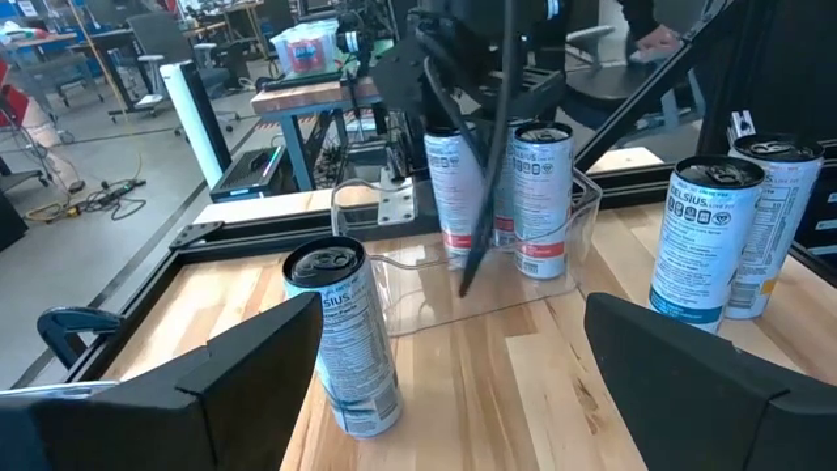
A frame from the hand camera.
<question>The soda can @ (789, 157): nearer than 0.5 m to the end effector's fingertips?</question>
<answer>yes</answer>
